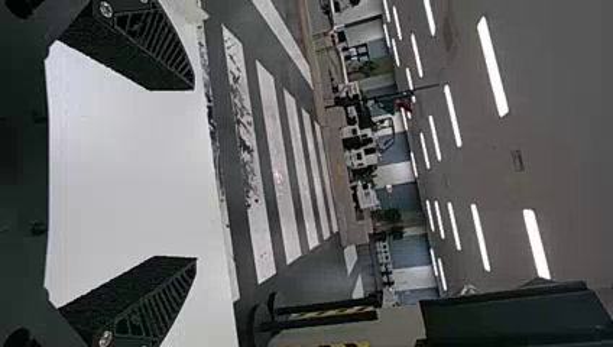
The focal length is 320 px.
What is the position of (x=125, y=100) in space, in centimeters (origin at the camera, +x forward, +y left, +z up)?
(49.4, 29.5, 11.4)

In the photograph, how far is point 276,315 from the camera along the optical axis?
8.755 feet

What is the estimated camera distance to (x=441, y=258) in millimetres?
11197

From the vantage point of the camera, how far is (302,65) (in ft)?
20.212

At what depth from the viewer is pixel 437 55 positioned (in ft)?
21.697

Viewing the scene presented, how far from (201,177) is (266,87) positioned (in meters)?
3.177

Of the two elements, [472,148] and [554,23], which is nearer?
[554,23]

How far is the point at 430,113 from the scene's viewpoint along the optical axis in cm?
862.1

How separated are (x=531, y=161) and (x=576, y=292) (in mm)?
2522

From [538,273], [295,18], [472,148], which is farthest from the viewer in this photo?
[295,18]

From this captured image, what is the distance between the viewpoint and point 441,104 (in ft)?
23.082

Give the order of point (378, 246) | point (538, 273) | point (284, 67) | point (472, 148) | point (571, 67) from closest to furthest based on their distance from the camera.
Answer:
point (571, 67)
point (538, 273)
point (284, 67)
point (472, 148)
point (378, 246)

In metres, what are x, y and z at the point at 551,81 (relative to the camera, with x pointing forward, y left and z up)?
(2.766, -2.135, 0.805)

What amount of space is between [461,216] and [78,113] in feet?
25.718

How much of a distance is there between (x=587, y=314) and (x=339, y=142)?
6.824 metres

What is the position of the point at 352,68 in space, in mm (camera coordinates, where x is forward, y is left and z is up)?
(15310, -1979, 5056)

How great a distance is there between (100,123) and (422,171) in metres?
12.677

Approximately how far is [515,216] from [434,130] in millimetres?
4678

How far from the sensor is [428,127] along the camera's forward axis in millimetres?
9131

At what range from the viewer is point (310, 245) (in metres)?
4.176

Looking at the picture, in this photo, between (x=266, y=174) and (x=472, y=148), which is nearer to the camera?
(x=266, y=174)

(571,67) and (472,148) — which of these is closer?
(571,67)

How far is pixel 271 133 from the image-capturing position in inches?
137.84
